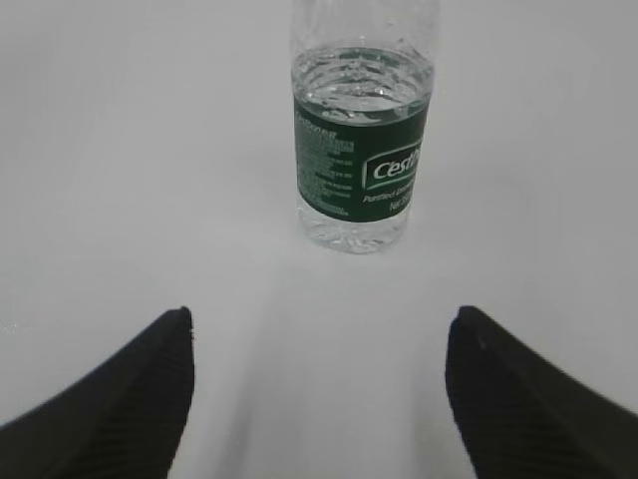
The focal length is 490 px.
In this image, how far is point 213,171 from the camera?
299 millimetres

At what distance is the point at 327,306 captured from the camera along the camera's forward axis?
9.00 inches

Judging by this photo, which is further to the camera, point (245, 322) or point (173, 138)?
point (173, 138)

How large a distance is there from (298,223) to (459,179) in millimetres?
100

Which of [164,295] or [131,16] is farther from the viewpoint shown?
[131,16]

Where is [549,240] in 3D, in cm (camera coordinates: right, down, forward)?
(11.8, 1.0, 25.4)

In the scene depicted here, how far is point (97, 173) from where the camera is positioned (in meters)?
0.299

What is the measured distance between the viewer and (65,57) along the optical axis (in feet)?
1.316

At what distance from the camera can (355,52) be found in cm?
17.6

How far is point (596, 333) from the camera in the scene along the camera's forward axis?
0.215 meters

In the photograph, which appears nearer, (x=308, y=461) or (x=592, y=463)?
(x=592, y=463)

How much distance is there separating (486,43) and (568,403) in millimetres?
384

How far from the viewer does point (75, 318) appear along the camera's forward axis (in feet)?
0.743

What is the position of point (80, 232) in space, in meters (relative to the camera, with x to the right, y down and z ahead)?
(-0.130, 0.006, 0.265)

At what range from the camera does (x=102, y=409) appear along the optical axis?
0.076 metres

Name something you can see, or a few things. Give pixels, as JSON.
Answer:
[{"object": "Yibao mineral water", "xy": [361, 139]}]

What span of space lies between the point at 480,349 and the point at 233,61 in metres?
0.348

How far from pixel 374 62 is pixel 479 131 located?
16.7 cm
